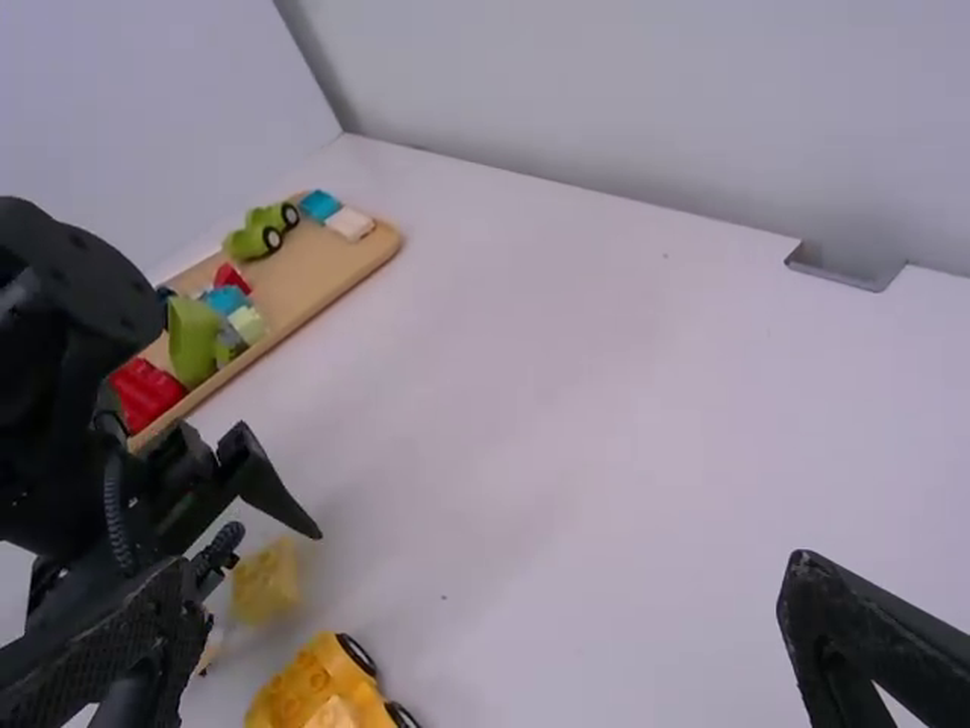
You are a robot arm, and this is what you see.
### Give your best guess for how wide the block is.
Approx. 40 mm.

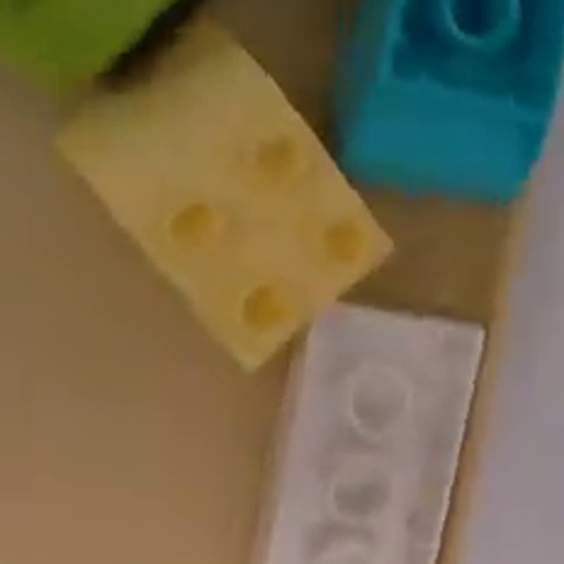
### Give your best guess for how wide the yellow block located at x=224, y=195 is.
Approx. 45 mm.

